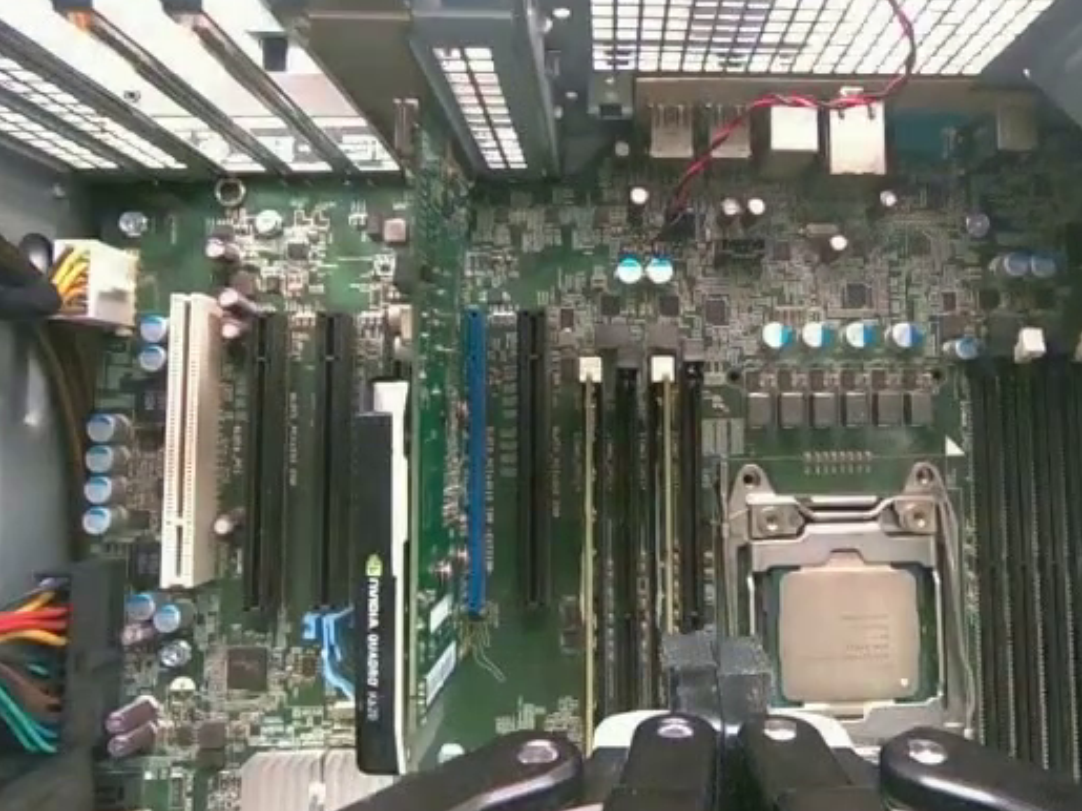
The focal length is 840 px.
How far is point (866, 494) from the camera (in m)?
0.264
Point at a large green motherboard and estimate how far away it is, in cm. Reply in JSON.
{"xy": [795, 316], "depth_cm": 26.8}
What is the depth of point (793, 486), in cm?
26.3
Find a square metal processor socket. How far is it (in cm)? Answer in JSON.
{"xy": [845, 614], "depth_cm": 25.4}
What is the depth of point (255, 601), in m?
0.244
